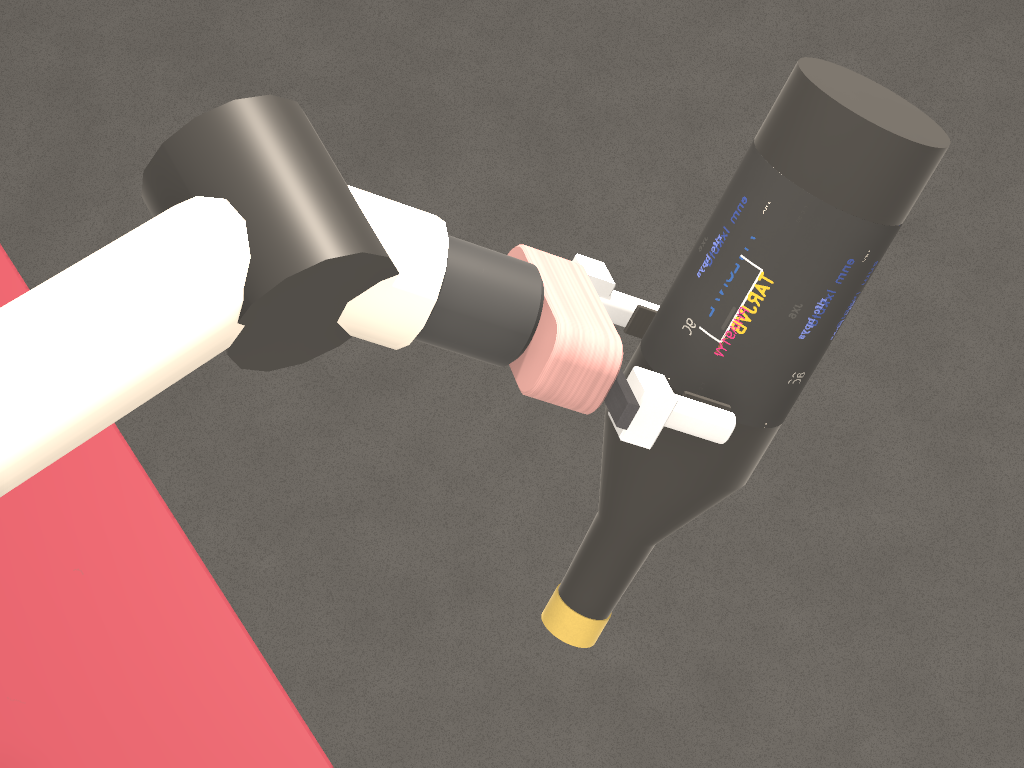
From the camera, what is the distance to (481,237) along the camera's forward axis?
2.32m

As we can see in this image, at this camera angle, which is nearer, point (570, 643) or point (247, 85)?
point (570, 643)

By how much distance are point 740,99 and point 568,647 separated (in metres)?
0.66

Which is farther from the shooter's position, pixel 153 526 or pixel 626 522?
pixel 153 526

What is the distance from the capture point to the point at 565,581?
1059 mm

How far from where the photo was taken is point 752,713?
6.885 feet

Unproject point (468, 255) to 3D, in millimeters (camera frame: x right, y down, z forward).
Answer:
(-19, -56, 943)

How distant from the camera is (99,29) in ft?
7.99

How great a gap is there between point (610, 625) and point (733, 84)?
647 mm

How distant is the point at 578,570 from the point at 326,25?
1493 mm

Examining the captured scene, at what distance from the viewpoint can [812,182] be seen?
0.94 meters

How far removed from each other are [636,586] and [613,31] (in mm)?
659

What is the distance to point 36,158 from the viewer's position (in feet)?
7.75

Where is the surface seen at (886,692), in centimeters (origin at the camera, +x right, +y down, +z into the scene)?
(36.2, 29.8, 210.8)

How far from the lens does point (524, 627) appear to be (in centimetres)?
213.5

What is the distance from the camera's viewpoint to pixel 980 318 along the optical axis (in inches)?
89.98

